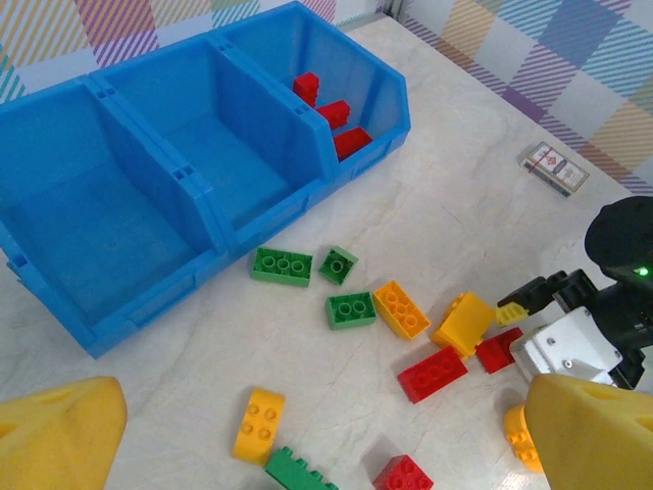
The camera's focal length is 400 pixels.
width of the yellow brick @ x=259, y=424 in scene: 31 millimetres
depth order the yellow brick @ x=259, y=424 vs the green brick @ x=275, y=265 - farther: the green brick
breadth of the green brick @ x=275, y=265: 35 millimetres
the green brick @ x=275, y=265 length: 63 millimetres
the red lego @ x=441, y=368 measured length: 67 millimetres
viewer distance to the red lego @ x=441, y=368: 404 millimetres
